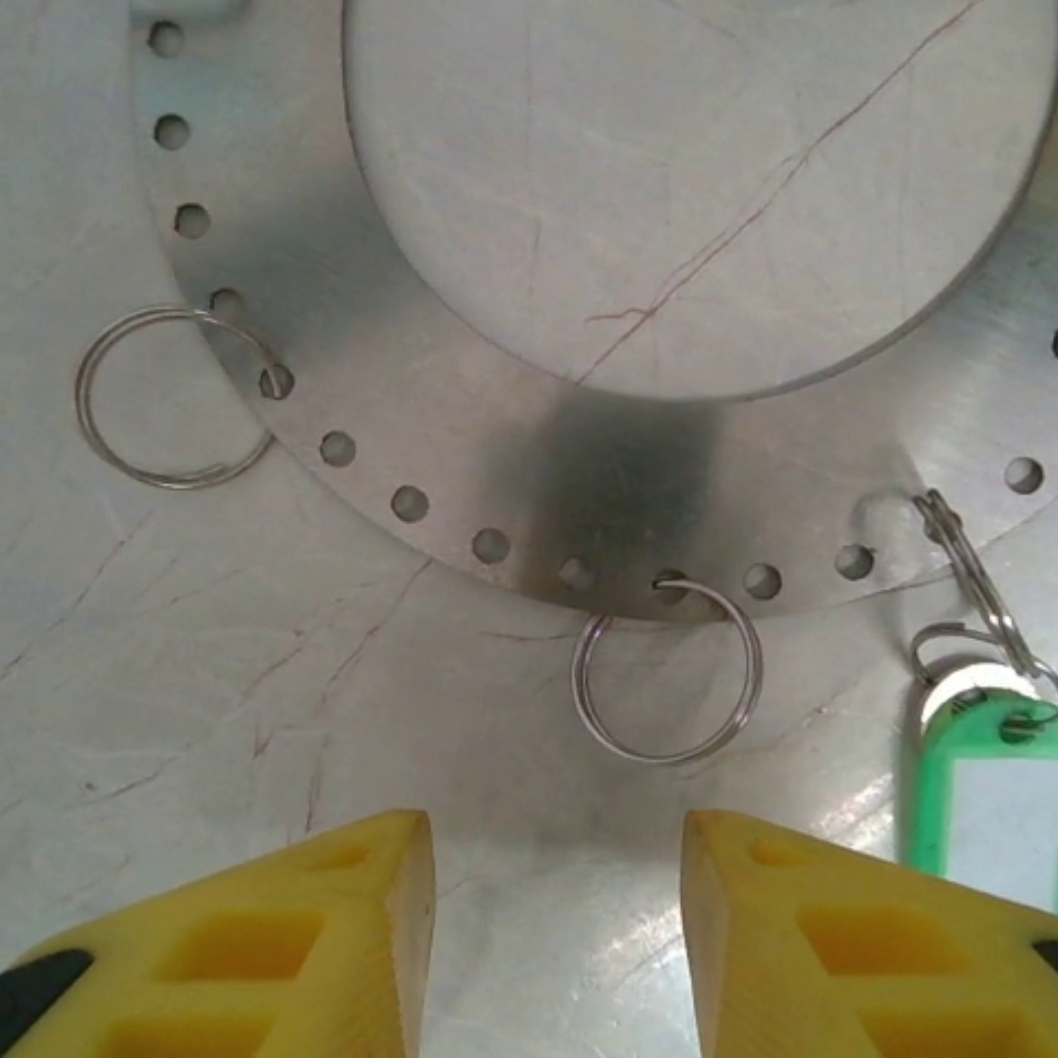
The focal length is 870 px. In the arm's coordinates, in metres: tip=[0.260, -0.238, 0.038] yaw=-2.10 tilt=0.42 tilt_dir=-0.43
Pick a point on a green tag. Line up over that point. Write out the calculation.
Green tag: pixel (1010, 813)
Spot straight below the gripper: (562, 794)
Offset right in the image ≈ 0.055 m
Offset up in the image ≈ -0.001 m
Image right, in the arm's axes = (cos(yaw), sin(yaw)) = (cos(-2.10), sin(-2.10)) = (-0.505, -0.863)
Image up, in the arm's axes = (-sin(yaw), cos(yaw)) = (0.863, -0.505)
Move = offset right * image right + offset up * image up = 0.055 * (-0.505, -0.863) + (-0.001) * (0.863, -0.505) = (-0.029, -0.047) m
Goal = tip + move = (0.260, -0.238) + (-0.029, -0.047) = (0.231, -0.285) m
Length of the move = sqrt((-0.029)^2 + (-0.047)^2) = 0.055 m
Lined up before moving (within 0.02 m)? 0.055 >= 0.02, so no
